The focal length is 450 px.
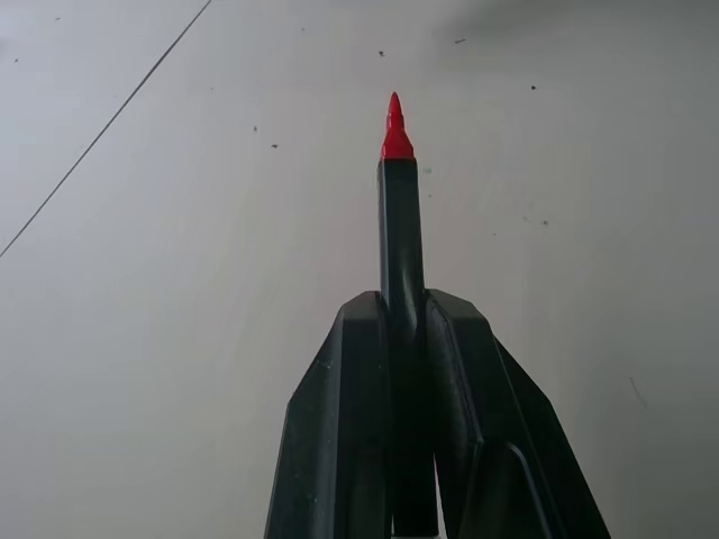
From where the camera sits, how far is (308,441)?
2.39 inches

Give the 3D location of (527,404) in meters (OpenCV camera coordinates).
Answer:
(0.024, 0.020, 0.064)

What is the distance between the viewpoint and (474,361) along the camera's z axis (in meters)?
0.067

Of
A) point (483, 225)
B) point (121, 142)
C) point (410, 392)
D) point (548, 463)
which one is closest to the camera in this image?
point (548, 463)

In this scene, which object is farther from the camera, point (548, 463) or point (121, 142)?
point (121, 142)

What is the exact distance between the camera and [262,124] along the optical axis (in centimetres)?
23.2

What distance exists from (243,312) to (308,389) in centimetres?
11.9

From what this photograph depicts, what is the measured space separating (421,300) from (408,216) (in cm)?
2.0

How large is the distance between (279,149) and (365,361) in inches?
6.84

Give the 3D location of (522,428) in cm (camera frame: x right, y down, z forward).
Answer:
(2.2, 2.2, 6.0)

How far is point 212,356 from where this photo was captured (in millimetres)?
176

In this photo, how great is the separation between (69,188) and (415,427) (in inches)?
9.80

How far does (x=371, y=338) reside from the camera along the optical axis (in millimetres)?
70

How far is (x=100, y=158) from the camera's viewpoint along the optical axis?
252 millimetres

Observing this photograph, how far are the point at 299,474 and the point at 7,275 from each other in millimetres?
233

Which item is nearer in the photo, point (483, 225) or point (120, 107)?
point (483, 225)

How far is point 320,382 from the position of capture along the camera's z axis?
6.8 cm

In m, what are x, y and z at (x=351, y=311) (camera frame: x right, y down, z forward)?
(-0.002, 0.007, 0.080)

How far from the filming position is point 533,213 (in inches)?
6.78

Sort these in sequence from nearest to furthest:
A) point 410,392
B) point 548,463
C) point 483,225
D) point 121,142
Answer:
1. point 548,463
2. point 410,392
3. point 483,225
4. point 121,142

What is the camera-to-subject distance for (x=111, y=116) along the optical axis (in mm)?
267
